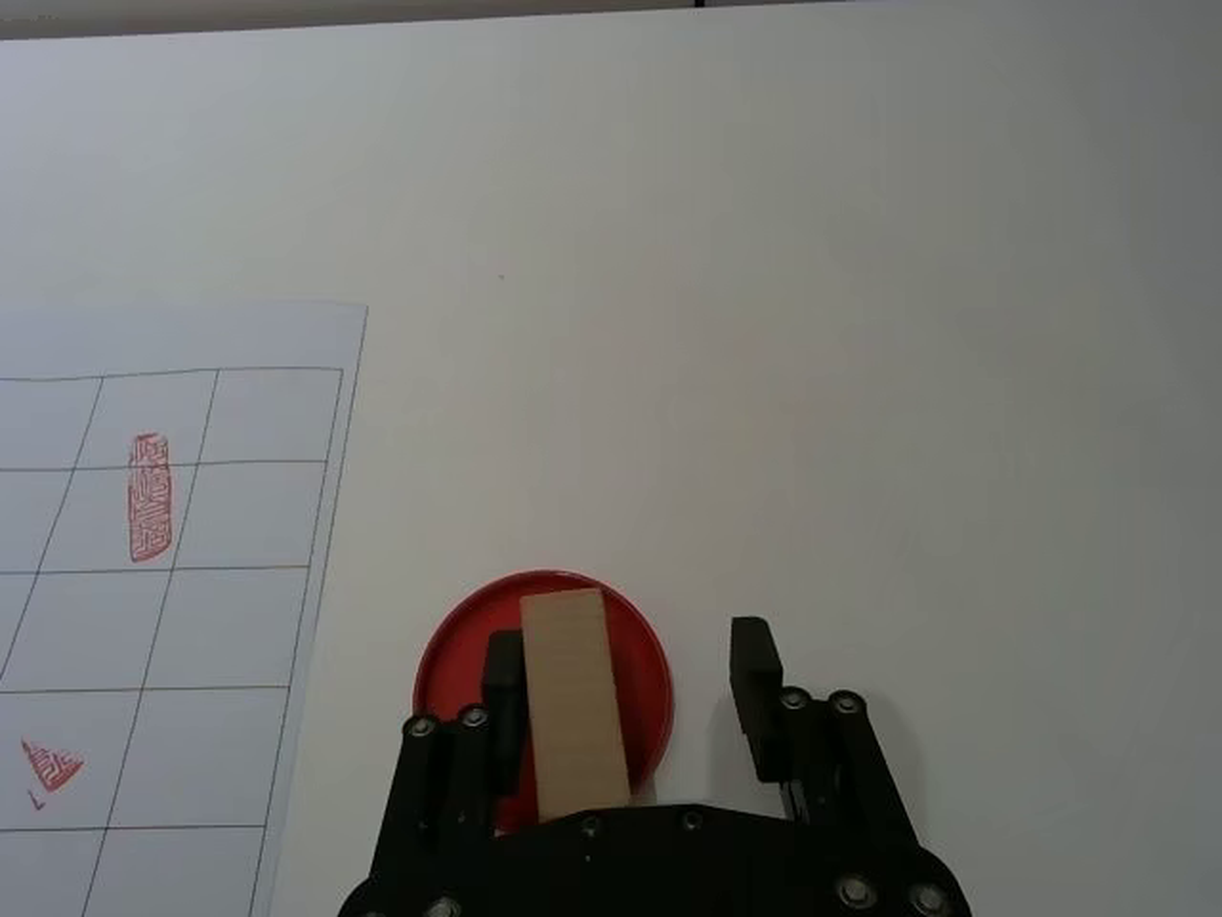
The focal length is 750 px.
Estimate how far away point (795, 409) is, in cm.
24.3
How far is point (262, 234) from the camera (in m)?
0.27
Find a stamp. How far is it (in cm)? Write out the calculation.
Position in the image: (568, 698)
Endpoints: (529, 709), (615, 697)
Size in the image = sqrt((615 - 529)^2 + (709 - 697)^2) = 87 px
Real size: about 1.9 cm
Distance = focal length * real size / size in the image = 750 * 1.9 / 87 = 16.4 cm
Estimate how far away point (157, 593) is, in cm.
21.8
